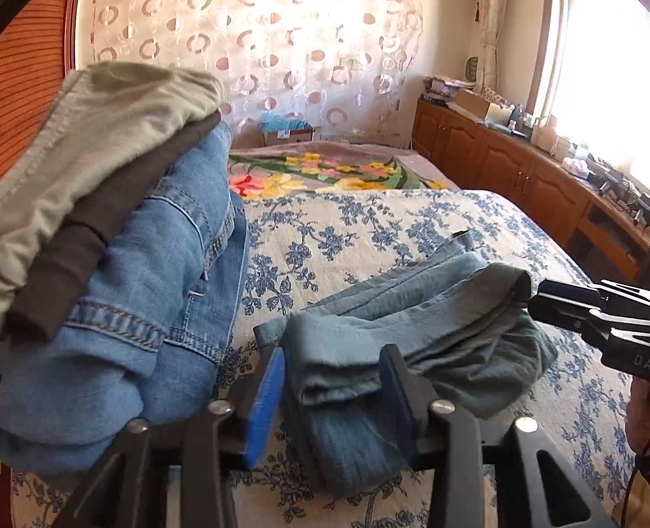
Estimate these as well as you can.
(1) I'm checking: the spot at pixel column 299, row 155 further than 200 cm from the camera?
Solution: no
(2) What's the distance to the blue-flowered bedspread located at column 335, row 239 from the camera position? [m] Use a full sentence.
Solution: Measured from the camera, the blue-flowered bedspread located at column 335, row 239 is 0.294 m away.
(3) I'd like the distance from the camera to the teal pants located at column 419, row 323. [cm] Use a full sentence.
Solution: From the viewpoint of this photo, the teal pants located at column 419, row 323 is 17.2 cm away.
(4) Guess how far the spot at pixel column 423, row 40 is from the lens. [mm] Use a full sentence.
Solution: Looking through the camera, the spot at pixel column 423, row 40 is about 1556 mm away.
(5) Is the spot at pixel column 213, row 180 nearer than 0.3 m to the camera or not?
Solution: yes
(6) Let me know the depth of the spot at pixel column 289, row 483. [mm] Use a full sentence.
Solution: The z-distance from the camera to the spot at pixel column 289, row 483 is 124 mm.
